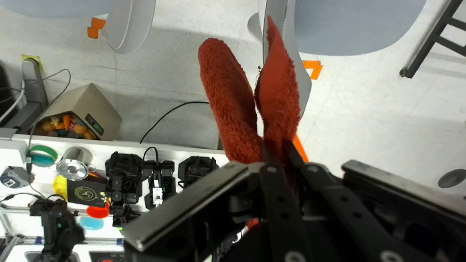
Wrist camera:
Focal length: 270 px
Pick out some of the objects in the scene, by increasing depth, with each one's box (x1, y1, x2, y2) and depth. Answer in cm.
- gray chair: [248, 0, 426, 56], 82.0 cm
- green tape roll: [31, 145, 58, 167], 87.6 cm
- tape measure: [0, 167, 34, 188], 89.0 cm
- black box: [67, 175, 107, 207], 95.2 cm
- red round lid: [86, 203, 109, 219], 103.6 cm
- light blue round lid: [79, 217, 104, 230], 109.8 cm
- black metal frame: [399, 0, 466, 79], 130.7 cm
- cardboard box: [35, 83, 122, 141], 132.8 cm

